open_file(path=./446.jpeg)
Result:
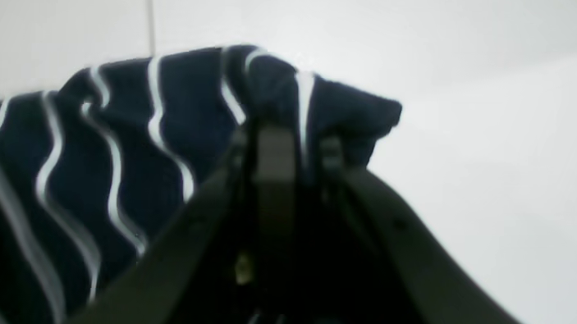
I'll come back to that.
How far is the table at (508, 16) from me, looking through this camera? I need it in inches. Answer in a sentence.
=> From the lens, the table at (508, 16) is about 8.3 inches away.
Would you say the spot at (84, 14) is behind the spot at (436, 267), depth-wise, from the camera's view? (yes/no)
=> yes
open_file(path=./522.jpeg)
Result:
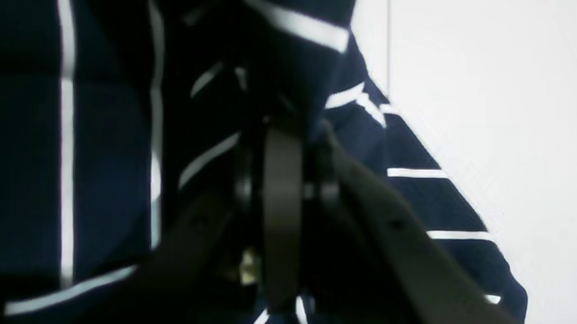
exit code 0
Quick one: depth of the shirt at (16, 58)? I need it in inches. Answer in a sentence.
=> From where the picture was taken, the shirt at (16, 58) is about 4.7 inches away.
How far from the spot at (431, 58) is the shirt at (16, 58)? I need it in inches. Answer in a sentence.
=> The shirt at (16, 58) and the spot at (431, 58) sit about 6.4 inches from each other.
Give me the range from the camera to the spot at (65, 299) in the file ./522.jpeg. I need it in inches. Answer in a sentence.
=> The spot at (65, 299) in the file ./522.jpeg is at a depth of 4.8 inches.
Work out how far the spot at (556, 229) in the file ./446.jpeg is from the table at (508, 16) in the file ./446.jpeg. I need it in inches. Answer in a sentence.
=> The actual distance between the spot at (556, 229) in the file ./446.jpeg and the table at (508, 16) in the file ./446.jpeg is close to 4.0 inches.
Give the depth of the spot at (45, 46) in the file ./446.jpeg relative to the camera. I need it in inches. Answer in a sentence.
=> The spot at (45, 46) in the file ./446.jpeg has a depth from the camera of 8.4 inches.
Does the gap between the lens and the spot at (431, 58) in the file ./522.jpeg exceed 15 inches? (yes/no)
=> no
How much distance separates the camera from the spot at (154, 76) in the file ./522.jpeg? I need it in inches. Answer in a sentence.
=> From the lens, the spot at (154, 76) in the file ./522.jpeg is about 5.3 inches away.
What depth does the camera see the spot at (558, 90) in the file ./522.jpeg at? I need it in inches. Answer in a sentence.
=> The spot at (558, 90) in the file ./522.jpeg has a depth from the camera of 9.8 inches.
